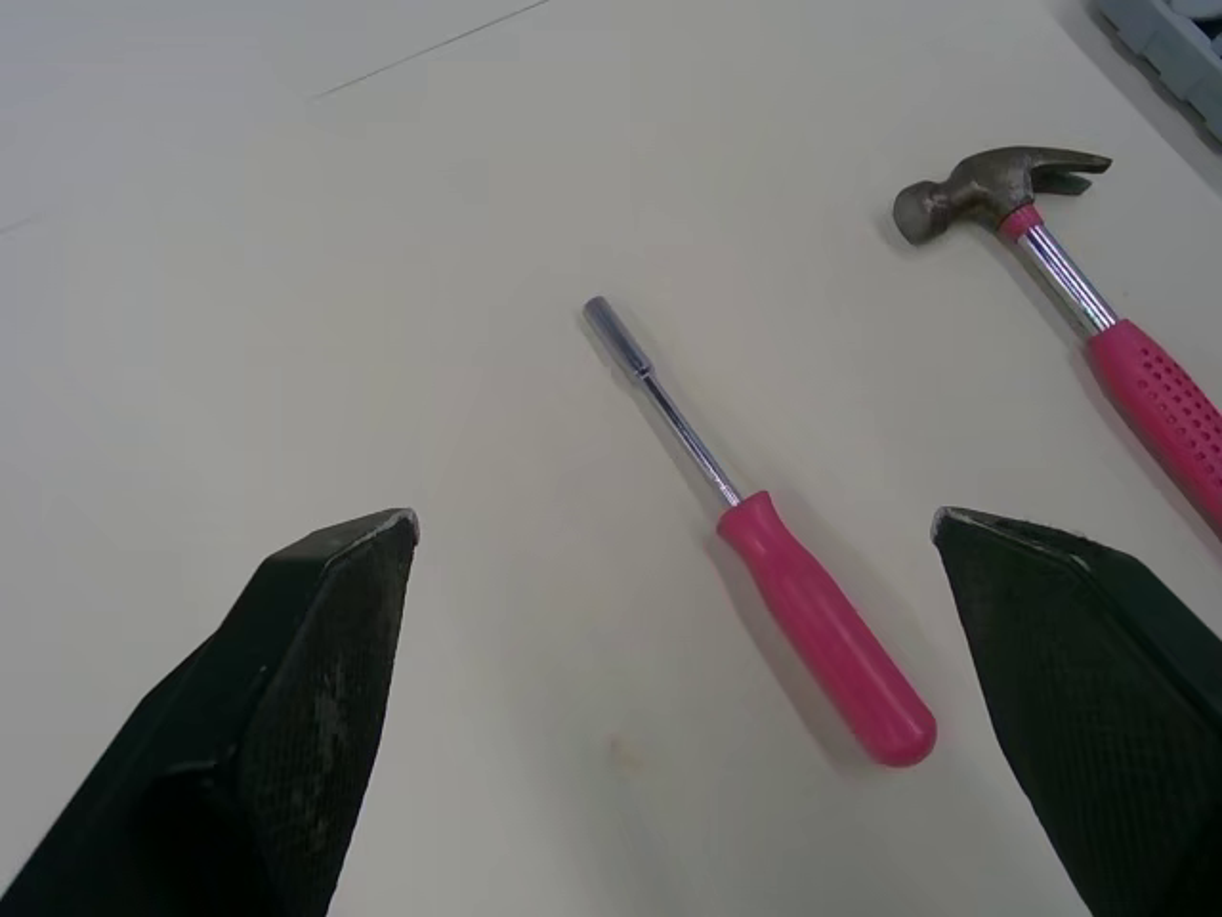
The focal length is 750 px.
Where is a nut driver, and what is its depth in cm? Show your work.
Pixel: (764, 545)
Endpoints: (589, 300), (917, 760)
Size in the image = √((917 - 589)² + (760 - 300)²) = 565 px
Actual size ≈ 17.2 cm
Distance = focal length × actual size / size in the image = 750 × 17.2 / 565 = 22.8 cm
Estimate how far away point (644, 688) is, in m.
0.22
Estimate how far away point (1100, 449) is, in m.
0.25
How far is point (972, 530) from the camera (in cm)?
9.4
